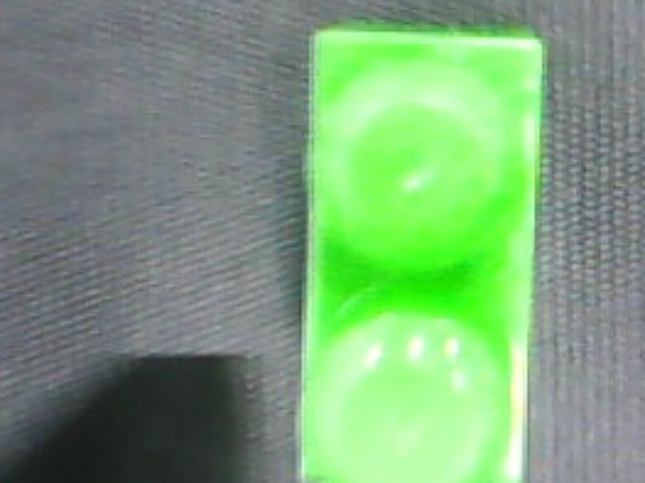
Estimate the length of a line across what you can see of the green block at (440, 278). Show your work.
Actual span ~ 3.0 cm
Endpoints: (311, 274), (531, 281)
Apparent span = sqrt((531 - 311)**2 + (281 - 274)**2) = 220 px
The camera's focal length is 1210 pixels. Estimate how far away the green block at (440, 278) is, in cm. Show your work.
Depth = focal length * actual span / apparent span = 1210 * 3.0 / 220 = 16.5 cm
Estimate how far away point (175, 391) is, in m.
0.10
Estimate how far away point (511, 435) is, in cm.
15.6
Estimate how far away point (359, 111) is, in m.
0.16
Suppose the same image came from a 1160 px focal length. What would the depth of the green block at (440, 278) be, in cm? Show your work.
Depth = focal length * actual span / apparent span = 1160 * 3.0 / 220 = 15.8 cm
